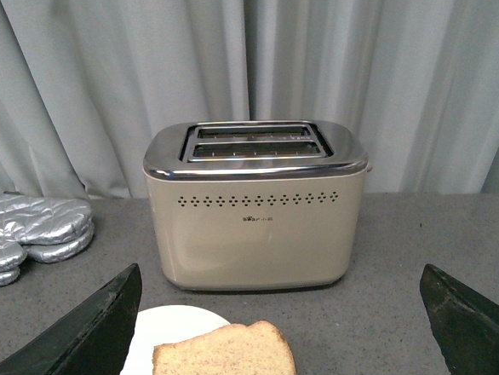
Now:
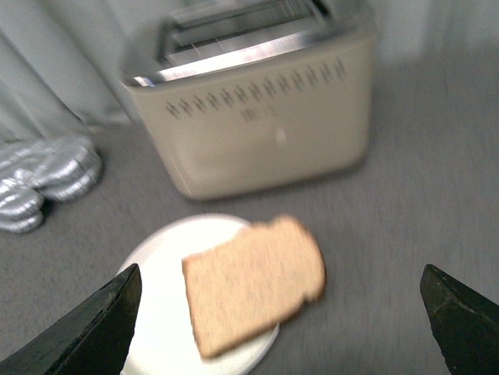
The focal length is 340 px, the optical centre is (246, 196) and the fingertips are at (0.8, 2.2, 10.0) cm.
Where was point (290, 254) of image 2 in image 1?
[264, 360]
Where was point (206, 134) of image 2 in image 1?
[205, 228]
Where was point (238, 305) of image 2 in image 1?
out of view
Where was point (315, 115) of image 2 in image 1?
[305, 231]
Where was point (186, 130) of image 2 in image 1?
[188, 221]
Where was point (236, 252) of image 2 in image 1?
[211, 349]
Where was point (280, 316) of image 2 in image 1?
out of view
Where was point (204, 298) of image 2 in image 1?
out of view
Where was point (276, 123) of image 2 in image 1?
[270, 231]
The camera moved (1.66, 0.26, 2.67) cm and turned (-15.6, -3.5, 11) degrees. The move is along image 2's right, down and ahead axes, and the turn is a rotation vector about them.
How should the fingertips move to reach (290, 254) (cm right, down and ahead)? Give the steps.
Match in image 1: (264, 360)
Lens distortion: small
With the camera's turn undone = (264, 360) rotated by (15.6, 3.5, -11) degrees = (303, 250)
Parallax in x = 303 - 290 = 13 px
Pixels from centre = 303 - 246 = 57 px
Depth = (focal length × move right - pixels from centre × move ahead) / parallax = (340 × 1.66 - 57 × 2.67) / 13 = (564.4 - 152.19) / 13 = 412.21 / 13 = 31.7 cm
Right of the camera = (x - centre x) × depth / focal length = (290 - 246) × 31.7 / 340 = 4.1 cm
Down from the camera = (y - centre y) × depth / focal length = (254 - 196) × 31.7 / 340 = 5.4 cm
Offset = (right, down, depth) - fingertips = (4.1, 5.4, 31.7) - (0.8, 2.2, 10.0) = (3.3, 3.2, 21.7) cm
Between the fingers? no
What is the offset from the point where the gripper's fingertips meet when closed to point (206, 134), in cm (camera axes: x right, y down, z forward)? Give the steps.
Match in image 1: (205, 228)
Lens distortion: small
With the camera's turn undone = (205, 228) rotated by (15.6, 3.5, -11) degrees = (224, 141)
Parallax in x = 224 - 206 = 18 px
Pixels from centre = 224 - 246 = -22 px
Depth = (focal length × move right - pixels from centre × move ahead) / parallax = (340 × 1.66 - (-22) × 2.67) / 18 = (564.4 - (-58.74)) / 18 = 623.14 / 18 = 34.6 cm
Right of the camera = (x - centre x) × depth / focal length = (206 - 246) × 34.6 / 340 = -4.1 cm
Down from the camera = (y - centre y) × depth / focal length = (134 - 196) × 34.6 / 340 = -6.3 cm
Offset = (right, down, depth) - fingertips = (-4.1, -6.3, 34.6) - (0.8, 2.2, 10.0) = (-4.9, -8.5, 24.6) cm
Between the fingers? no
